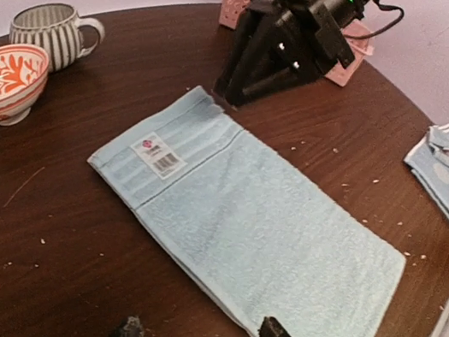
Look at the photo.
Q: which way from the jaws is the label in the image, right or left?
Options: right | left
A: left
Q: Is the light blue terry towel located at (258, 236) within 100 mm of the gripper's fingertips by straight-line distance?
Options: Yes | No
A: No
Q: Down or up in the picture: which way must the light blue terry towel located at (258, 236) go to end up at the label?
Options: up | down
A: up
